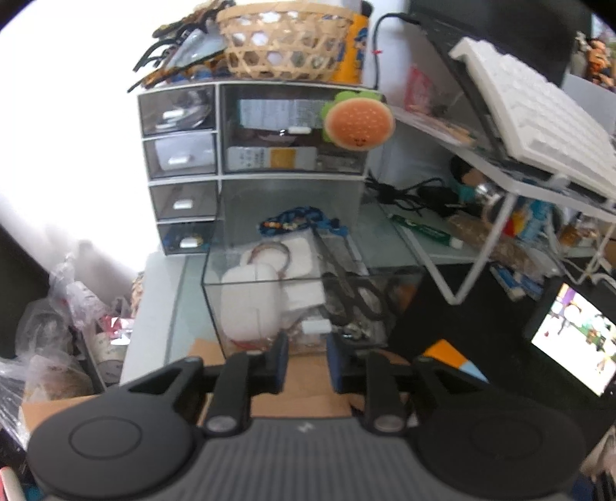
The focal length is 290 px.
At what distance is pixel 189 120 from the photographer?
210 mm

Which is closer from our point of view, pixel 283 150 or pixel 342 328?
pixel 342 328

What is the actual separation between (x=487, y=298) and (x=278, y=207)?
263mm

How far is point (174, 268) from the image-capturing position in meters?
0.289

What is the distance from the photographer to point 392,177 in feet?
1.467

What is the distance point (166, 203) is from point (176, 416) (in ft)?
0.824

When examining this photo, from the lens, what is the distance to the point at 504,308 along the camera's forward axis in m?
0.277

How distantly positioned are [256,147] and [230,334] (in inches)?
6.55

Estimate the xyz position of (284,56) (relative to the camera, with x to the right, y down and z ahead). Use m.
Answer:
(-0.017, -0.164, 0.170)

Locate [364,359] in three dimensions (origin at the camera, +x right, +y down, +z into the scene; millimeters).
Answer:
(21, 31, 97)

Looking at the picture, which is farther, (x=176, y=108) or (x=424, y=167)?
(x=424, y=167)

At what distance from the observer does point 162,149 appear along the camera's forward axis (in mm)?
221

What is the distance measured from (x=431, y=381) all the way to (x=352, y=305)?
110mm

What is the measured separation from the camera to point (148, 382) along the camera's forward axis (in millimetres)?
73

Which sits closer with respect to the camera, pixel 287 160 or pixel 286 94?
pixel 286 94

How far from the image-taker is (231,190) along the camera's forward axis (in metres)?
0.265

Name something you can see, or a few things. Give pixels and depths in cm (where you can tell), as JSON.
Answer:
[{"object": "white case", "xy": [250, 304], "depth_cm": 17.1}, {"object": "organizer", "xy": [253, 177], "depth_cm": 25.7}, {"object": "clear plastic drawer", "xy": [216, 304]}, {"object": "woven basket", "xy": [285, 39], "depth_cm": 15.8}, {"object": "blue lanyard", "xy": [292, 221], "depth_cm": 28.7}]

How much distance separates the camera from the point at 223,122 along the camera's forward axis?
8.62 inches
